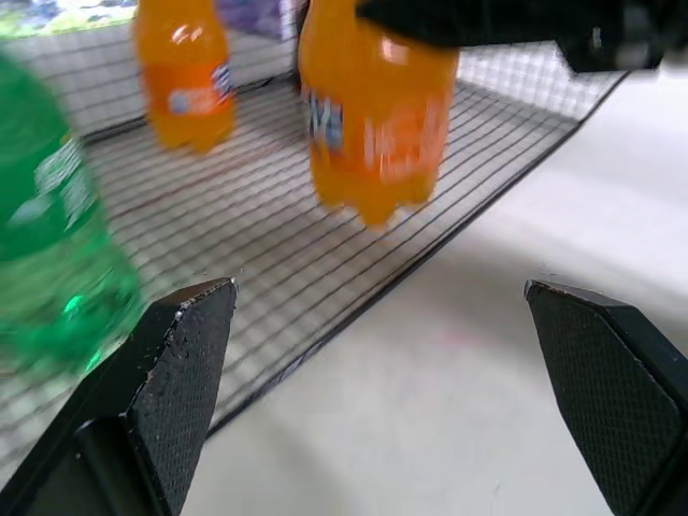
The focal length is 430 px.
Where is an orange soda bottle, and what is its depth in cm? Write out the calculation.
Position in the image: (183, 48)
Endpoints: (142, 79), (229, 70)
Apparent size = sqrt((229 - 142)**2 + (79 - 70)**2) = 87 px
True size ~ 5.7 cm
Depth = focal length * true size / apparent size = 430 * 5.7 / 87 = 28.2 cm
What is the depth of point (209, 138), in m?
0.309
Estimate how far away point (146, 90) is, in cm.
28.5
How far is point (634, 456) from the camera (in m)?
0.065
